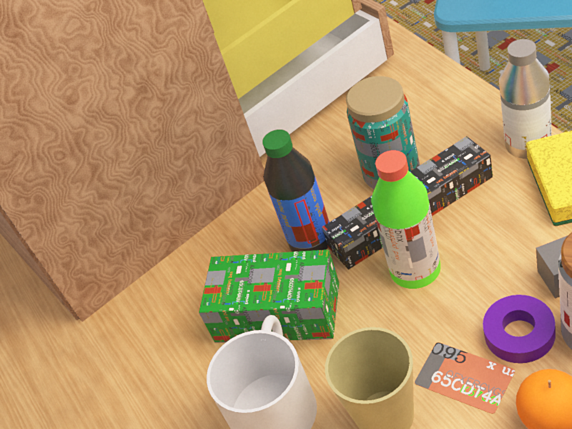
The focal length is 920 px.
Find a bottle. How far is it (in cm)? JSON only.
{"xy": [524, 98], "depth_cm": 102.1}
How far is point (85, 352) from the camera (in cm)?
105.8
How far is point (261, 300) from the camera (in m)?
0.969
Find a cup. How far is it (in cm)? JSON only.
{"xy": [373, 377], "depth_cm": 91.2}
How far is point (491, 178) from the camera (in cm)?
108.4
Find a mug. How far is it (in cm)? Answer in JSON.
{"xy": [262, 380], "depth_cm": 97.0}
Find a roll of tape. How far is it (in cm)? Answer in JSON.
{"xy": [521, 344], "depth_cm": 90.6}
